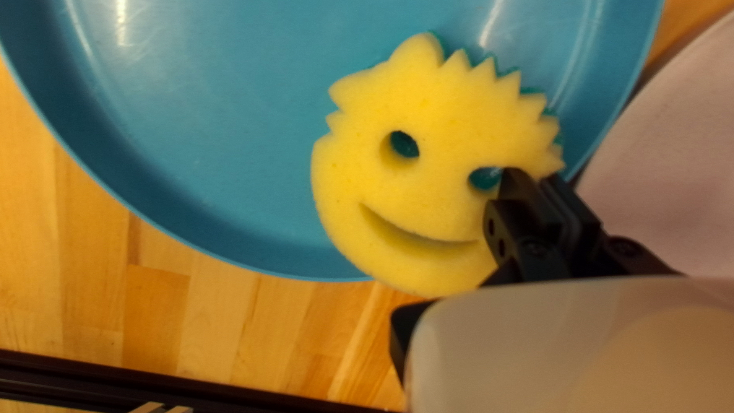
distance from point (x=268, y=27) to the blue plate @ (x=229, y=138) is roughly 5.4 cm
From the sponge @ (x=428, y=176) to point (x=441, y=70) it is 3.9 cm.
Checking the blue plate @ (x=229, y=138) against the sponge @ (x=428, y=176), the farther from the camera turns out to be the blue plate.
From the lens, point (x=674, y=28) is about 18.2 cm away.
